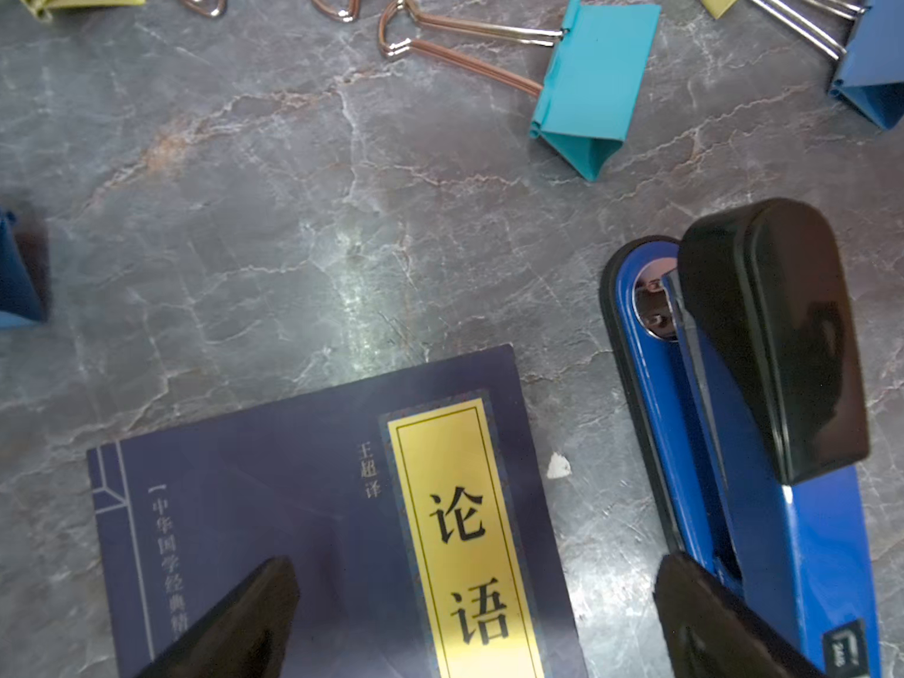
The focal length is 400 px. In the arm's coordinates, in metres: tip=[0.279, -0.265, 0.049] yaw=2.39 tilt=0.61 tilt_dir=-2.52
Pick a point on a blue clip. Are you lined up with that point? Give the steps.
Blue clip: pixel (893, 57)
Spot straight below the gripper: (462, 524)
Error right in the picture ≈ 0.171 m
Error up in the picture ≈ 0.164 m
Picture right, in the arm's axes = (cos(yaw), sin(yaw)) = (cos(2.39), sin(2.39)) = (-0.731, 0.683)
Picture up, in the arm's axes = (-sin(yaw), cos(yaw)) = (-0.683, -0.731)
Move = error right · picture right + error up · picture up = 0.171 · (-0.731, 0.683) + 0.164 · (-0.683, -0.731) = (-0.237, -0.003) m
New position = tip + move = (0.279, -0.265) + (-0.237, -0.003) = (0.042, -0.268) m
Length of the move = √((-0.237)² + (-0.003)²) = 0.237 m
Lined up (within 0.02 m)? 0.237 ≥ 0.02, so no
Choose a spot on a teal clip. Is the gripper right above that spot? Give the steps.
Teal clip: pixel (588, 89)
Spot straight below the gripper: (462, 524)
Error right in the picture ≈ 0.041 m
Error up in the picture ≈ 0.136 m
Picture right, in the arm's axes = (cos(yaw), sin(yaw)) = (cos(2.39), sin(2.39)) = (-0.731, 0.683)
Picture up, in the arm's axes = (-sin(yaw), cos(yaw)) = (-0.683, -0.731)
Move = error right · picture right + error up · picture up = 0.041 · (-0.731, 0.683) + 0.136 · (-0.683, -0.731) = (-0.123, -0.071) m
New position = tip + move = (0.279, -0.265) + (-0.123, -0.071) = (0.156, -0.336) m
Length of the move = √((-0.123)² + (-0.071)²) = 0.142 m
Lined up (within 0.02 m)? 0.142 ≥ 0.02, so no
